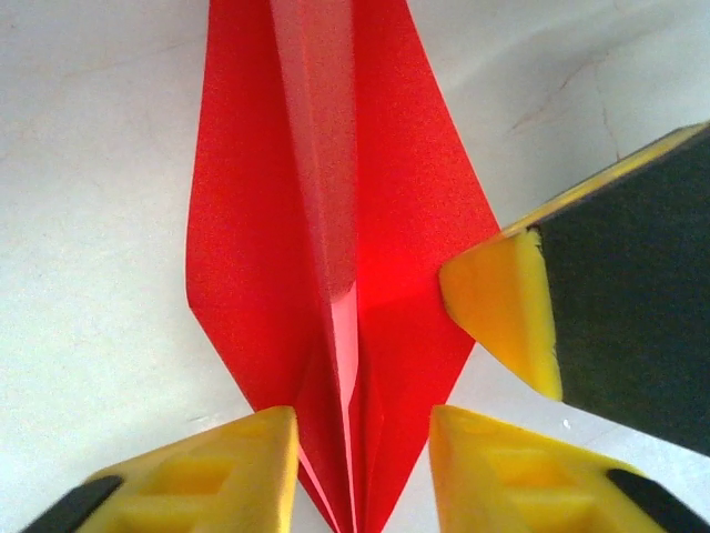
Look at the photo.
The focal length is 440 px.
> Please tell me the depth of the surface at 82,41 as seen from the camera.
0.114 m
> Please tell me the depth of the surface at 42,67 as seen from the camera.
0.113 m
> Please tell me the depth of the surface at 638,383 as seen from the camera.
0.077 m
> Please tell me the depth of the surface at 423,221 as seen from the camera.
0.125 m
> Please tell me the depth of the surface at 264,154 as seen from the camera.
0.126 m
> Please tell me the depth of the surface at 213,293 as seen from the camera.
0.129 m
